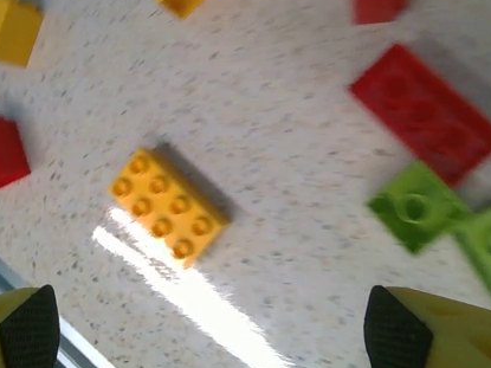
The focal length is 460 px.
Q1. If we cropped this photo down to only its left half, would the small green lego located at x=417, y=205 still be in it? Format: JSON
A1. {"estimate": "no"}

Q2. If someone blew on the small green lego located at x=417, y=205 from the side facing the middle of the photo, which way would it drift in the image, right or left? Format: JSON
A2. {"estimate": "right"}

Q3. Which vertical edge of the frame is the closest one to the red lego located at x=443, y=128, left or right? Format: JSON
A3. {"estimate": "right"}

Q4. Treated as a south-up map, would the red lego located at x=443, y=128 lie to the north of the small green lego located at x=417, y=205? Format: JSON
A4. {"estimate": "no"}

